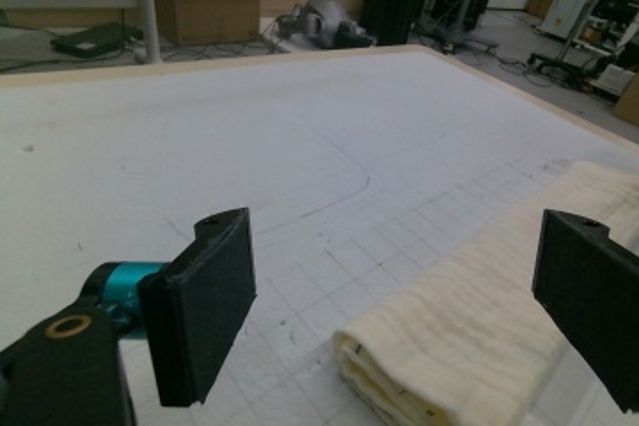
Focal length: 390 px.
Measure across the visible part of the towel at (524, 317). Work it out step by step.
Actual span ≈ 7.4 cm
Edge pixels: (469, 240), (556, 361)
Span in the image = sqrt((556 - 469)^2 + (361 - 240)^2) = 149 px
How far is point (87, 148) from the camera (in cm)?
25.3
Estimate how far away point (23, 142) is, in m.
0.245
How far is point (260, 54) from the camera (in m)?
2.285
